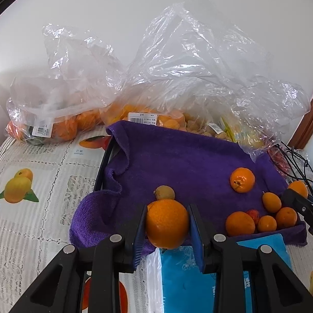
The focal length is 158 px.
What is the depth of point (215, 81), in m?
0.132
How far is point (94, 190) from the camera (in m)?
0.154
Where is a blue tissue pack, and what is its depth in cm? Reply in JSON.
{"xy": [195, 277], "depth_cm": 9.4}
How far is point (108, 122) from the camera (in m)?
0.280
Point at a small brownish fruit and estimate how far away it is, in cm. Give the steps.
Location: (164, 192)
Edges: (154, 193), (174, 192)
Apparent size = √((174 - 154)² + (193 - 192)²) = 20 px
Real size ≈ 2.5 cm
Distance = focal length · real size / apparent size = 158 · 2.5 / 20 = 19.8 cm
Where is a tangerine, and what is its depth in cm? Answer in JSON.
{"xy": [242, 180], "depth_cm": 23.2}
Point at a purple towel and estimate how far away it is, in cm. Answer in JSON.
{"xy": [182, 157], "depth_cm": 28.4}
